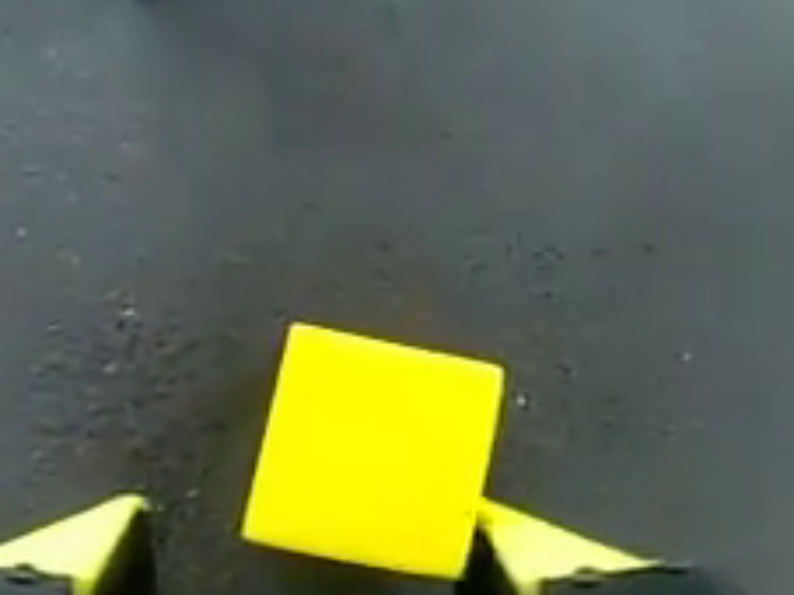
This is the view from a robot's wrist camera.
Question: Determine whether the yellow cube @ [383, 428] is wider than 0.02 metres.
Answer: Yes

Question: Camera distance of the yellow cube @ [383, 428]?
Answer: In this image, the depth of the yellow cube @ [383, 428] is roughly 9.7 centimetres.

